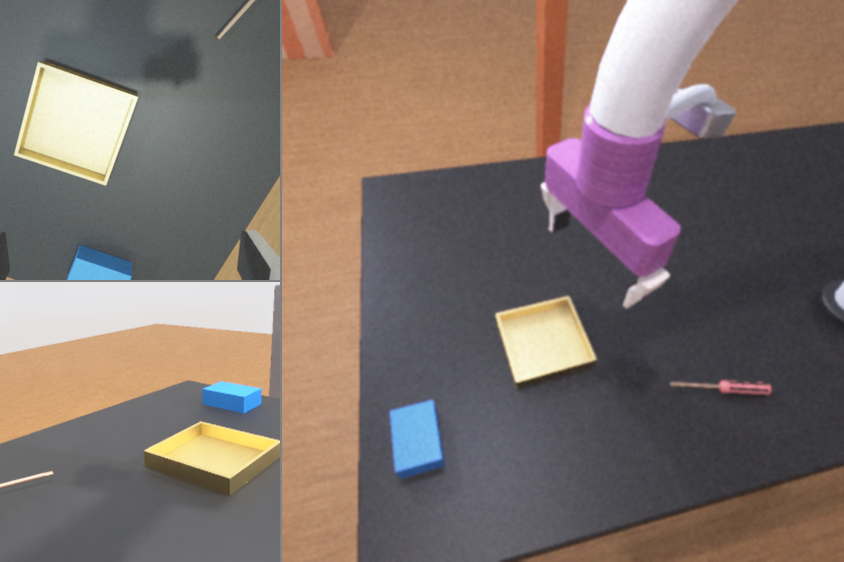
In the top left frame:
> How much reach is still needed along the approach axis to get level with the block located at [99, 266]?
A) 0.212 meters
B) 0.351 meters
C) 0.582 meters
A
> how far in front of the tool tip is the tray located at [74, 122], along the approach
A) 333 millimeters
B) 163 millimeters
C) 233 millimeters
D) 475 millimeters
C
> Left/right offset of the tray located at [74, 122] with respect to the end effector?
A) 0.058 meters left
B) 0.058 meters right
A
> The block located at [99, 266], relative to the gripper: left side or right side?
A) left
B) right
A
